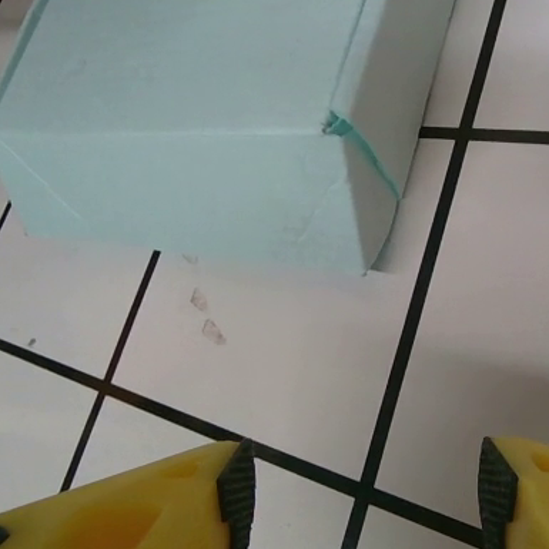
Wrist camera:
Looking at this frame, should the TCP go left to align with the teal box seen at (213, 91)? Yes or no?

yes

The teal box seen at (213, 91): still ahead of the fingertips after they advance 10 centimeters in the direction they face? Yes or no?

no

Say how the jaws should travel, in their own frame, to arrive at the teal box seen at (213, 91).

left by 4.0 centimeters, up by 4.6 centimeters, forward by 8.6 centimeters

